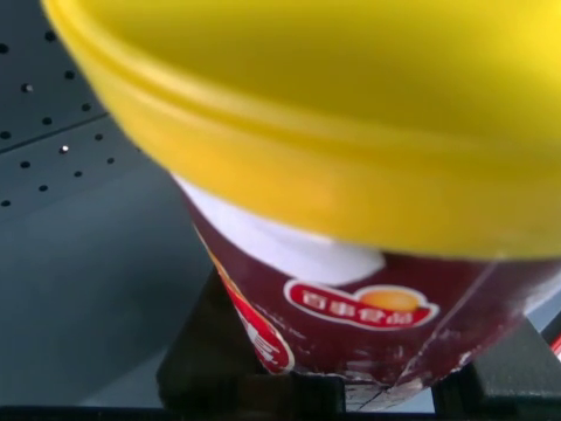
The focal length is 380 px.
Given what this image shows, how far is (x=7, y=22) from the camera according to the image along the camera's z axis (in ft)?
0.686

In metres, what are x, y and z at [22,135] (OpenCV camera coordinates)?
(-0.159, -0.047, 0.249)

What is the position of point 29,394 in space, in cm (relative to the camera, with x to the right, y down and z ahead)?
(-13.5, 10.0, 21.4)

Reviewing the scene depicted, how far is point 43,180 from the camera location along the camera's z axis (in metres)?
0.272

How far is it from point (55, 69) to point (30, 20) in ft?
0.093

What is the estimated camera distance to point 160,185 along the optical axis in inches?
11.72

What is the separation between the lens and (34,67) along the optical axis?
9.01 inches

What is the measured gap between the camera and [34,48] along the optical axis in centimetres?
22.3

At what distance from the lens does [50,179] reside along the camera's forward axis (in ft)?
0.897

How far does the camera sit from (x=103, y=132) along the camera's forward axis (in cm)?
27.8

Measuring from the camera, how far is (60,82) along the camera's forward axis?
0.794 feet

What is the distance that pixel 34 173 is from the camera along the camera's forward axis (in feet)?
0.873

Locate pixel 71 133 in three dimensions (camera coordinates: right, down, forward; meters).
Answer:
(-0.138, -0.051, 0.265)
